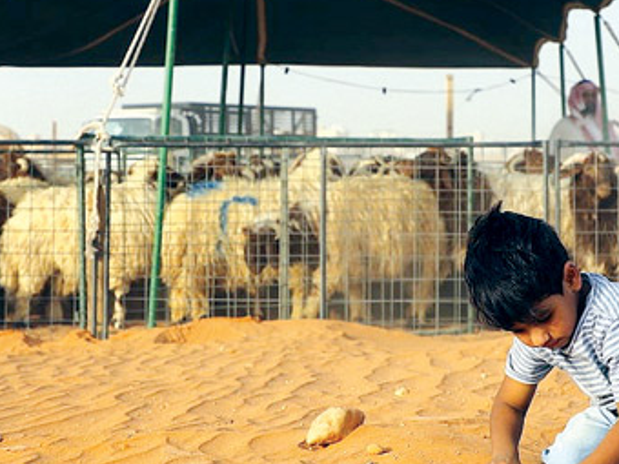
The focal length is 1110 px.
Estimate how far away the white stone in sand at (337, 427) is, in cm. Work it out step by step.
Opposite edges: (305, 447), (356, 408)
True size ≈ 27.1 cm
Size in pixels = √((356 - 305)² + (447 - 408)²) = 64 px
Distance from the camera = focal length · true size / size in pixels = 1110 · 27.1 / 64 = 470.0 cm
